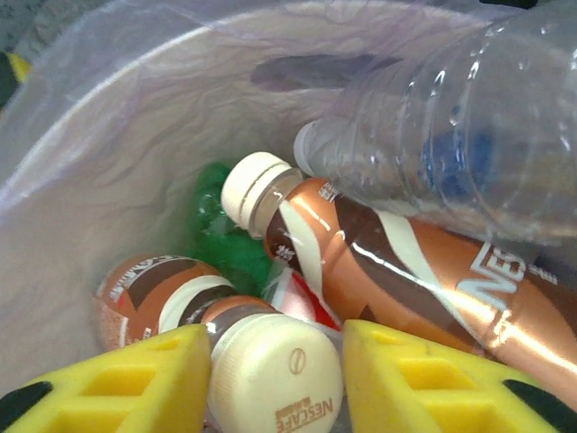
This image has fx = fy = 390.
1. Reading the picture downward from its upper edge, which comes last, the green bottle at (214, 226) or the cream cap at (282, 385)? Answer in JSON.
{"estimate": "the cream cap"}
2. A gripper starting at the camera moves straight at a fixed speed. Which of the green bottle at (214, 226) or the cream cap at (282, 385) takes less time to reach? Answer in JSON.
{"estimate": "the cream cap"}
